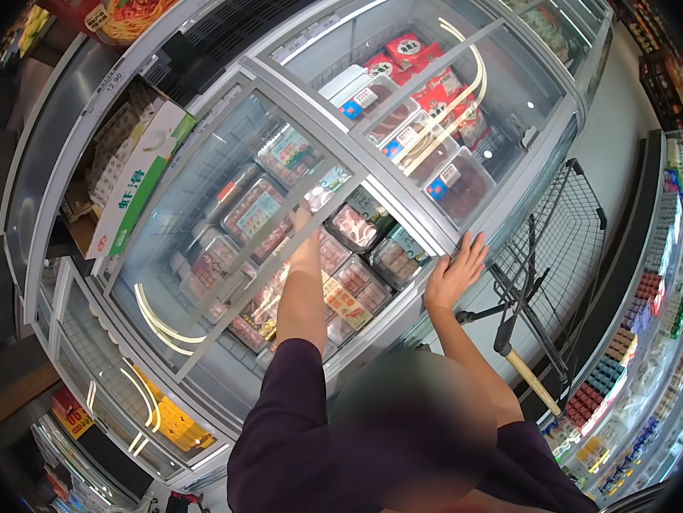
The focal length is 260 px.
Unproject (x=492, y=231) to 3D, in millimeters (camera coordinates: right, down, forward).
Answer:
(334, -54, 505)

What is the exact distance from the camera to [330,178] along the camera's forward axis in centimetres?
69.7

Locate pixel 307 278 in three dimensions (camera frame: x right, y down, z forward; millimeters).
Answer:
(-67, 43, 507)

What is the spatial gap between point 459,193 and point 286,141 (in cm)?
54.8

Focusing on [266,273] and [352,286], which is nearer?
[266,273]

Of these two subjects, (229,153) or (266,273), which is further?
(229,153)

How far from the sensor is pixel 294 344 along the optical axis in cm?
35.1

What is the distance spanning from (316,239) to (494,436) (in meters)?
0.52

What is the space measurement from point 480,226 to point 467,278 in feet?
0.37

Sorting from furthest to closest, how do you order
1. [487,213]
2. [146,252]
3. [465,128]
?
[465,128]
[146,252]
[487,213]

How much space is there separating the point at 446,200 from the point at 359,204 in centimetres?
26.1

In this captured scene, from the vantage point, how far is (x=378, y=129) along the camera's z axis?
70.9cm

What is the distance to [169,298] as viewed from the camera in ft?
2.35

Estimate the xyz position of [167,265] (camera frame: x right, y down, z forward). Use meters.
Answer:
(-0.590, 0.035, 0.746)

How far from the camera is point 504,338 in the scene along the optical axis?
1.465 ft

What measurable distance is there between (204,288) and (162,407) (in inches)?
25.68

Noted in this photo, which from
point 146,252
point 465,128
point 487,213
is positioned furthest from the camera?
point 465,128

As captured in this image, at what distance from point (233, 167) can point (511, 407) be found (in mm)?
868

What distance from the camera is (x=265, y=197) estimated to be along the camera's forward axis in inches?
29.19

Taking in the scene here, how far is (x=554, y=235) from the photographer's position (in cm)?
92.3

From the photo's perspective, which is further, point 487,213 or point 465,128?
point 465,128

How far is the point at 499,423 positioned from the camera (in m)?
0.25

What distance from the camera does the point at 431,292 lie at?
0.48 meters
